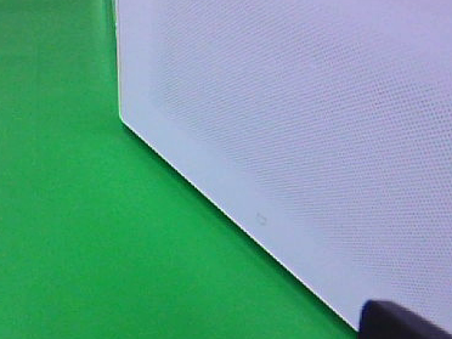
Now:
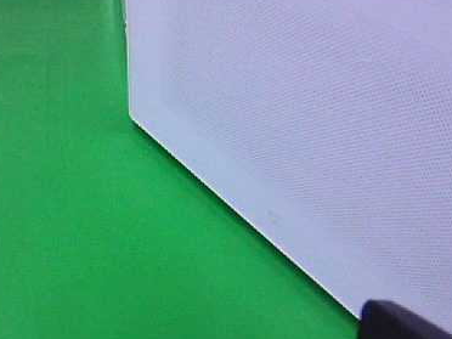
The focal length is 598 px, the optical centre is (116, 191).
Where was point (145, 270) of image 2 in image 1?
[136, 272]
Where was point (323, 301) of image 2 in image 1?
[313, 304]
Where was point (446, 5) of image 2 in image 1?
[435, 13]
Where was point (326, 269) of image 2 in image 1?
[315, 271]
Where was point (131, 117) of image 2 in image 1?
[122, 119]
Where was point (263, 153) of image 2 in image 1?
[253, 157]
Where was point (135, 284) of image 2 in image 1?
[126, 287]
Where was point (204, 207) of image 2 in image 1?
[195, 209]
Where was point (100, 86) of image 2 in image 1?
[91, 88]
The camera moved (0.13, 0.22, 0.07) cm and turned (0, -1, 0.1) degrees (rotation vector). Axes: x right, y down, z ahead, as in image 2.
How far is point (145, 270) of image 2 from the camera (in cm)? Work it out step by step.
Match in image 1: (136, 272)
Lens distortion: small
With the camera's turn undone = (136, 272) rotated by (0, 1, -0.1) degrees = (147, 272)
Disparity in x = 147 − 145 = 2 px, too small to triangulate
Estimated depth ≈ 45.9 cm
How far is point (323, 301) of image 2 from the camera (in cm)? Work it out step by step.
Match in image 1: (313, 304)
Lens distortion: small
With the camera's turn undone = (313, 304) rotated by (0, 1, -0.1) degrees = (325, 304)
Disparity in y = 304 − 301 = 3 px, too small to triangulate
Estimated depth ≈ 43.3 cm
